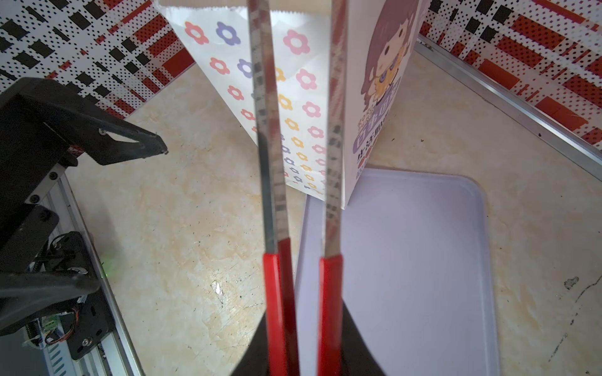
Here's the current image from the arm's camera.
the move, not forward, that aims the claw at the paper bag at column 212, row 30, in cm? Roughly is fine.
left 5; up 11
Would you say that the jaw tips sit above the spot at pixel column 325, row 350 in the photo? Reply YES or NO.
YES
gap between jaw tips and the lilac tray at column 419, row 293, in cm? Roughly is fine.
28
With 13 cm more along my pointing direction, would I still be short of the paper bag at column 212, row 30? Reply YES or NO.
NO
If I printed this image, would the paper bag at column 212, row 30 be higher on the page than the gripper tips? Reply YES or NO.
YES
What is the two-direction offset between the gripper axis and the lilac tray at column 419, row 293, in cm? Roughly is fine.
right 17; down 18
